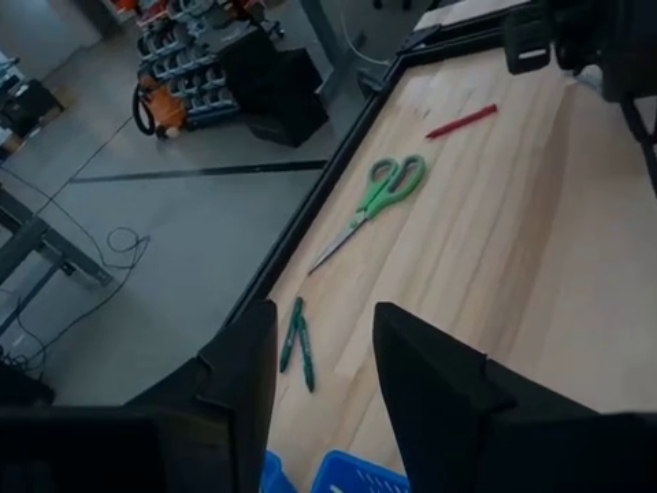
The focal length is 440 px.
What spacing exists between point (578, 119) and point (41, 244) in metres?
2.745

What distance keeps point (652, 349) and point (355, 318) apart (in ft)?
0.750

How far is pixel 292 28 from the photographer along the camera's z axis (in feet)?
11.092

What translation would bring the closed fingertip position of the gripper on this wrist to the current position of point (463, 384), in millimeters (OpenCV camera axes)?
(19, 1, -42)

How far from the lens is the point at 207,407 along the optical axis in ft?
0.189

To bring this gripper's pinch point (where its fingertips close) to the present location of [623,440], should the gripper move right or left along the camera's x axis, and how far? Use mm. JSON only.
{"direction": "right", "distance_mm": 24}

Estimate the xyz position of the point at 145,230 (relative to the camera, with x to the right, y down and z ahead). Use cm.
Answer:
(-118.1, -10.1, 277.3)

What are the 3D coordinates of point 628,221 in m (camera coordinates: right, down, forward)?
(0.242, -0.020, 0.376)

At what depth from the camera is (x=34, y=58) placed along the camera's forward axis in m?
5.124

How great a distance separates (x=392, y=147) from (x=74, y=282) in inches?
110.31

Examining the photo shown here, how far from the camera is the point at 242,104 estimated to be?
262.3cm

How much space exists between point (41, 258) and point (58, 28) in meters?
3.949

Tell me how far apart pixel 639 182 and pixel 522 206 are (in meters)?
0.091

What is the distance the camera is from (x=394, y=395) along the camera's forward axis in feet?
0.301

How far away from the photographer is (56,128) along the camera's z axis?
513.2cm

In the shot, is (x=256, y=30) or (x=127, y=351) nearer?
(x=127, y=351)

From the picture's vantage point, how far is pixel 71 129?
15.979 ft

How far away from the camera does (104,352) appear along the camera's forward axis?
6.902 ft

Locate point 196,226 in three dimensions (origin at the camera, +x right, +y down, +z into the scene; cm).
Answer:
(-76.2, -11.4, 249.9)

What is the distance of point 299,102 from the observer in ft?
8.027

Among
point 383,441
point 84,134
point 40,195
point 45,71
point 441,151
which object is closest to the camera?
point 383,441

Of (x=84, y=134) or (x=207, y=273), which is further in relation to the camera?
(x=84, y=134)

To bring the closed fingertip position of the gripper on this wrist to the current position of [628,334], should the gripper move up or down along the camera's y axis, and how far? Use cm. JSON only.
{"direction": "down", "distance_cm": 4.1}

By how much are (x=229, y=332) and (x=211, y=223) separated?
2.451 m

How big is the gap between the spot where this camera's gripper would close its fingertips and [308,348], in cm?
33.8

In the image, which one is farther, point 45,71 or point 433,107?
point 45,71

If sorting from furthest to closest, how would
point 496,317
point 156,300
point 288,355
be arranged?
point 156,300
point 288,355
point 496,317
